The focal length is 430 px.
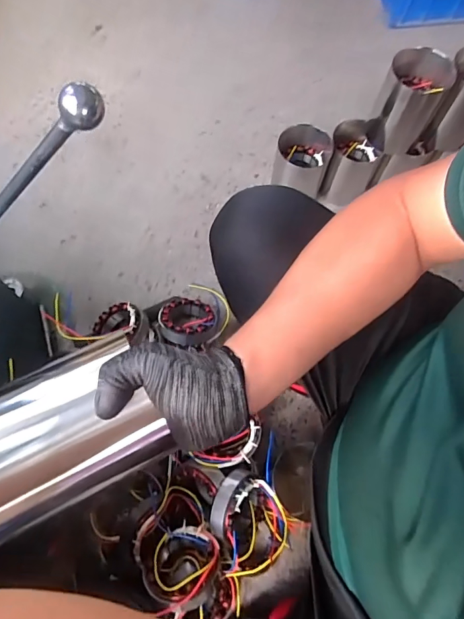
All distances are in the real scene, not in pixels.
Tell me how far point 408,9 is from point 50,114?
3.423ft

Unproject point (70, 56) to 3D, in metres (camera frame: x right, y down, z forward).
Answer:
(-0.459, -0.720, 1.228)

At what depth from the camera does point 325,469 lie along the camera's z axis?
1.643 feet

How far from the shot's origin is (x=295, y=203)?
48.6 centimetres

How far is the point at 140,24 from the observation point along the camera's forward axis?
1.27m

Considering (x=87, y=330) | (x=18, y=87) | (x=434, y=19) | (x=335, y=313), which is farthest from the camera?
(x=434, y=19)

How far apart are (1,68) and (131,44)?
1.190 feet

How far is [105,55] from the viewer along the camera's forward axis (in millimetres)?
1254

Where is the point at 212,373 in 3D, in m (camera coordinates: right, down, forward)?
(-0.015, 0.049, 0.324)

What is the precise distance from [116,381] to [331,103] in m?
1.10

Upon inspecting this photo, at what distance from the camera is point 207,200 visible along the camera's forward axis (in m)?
1.03

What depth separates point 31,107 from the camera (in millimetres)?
1126

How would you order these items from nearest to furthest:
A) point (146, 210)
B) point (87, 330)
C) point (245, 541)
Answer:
point (245, 541), point (87, 330), point (146, 210)

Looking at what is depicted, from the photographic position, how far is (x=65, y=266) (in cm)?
96.3

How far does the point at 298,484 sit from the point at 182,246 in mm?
577

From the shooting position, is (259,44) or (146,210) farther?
(259,44)

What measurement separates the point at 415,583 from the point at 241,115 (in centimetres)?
112.9

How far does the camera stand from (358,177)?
96.8 centimetres

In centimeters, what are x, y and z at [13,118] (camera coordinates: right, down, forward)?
(-57.1, -49.7, 112.2)

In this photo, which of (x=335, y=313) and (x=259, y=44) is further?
(x=259, y=44)

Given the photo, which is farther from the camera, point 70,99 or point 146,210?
point 146,210

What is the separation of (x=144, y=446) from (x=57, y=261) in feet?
2.37

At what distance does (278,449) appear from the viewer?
2.766 feet
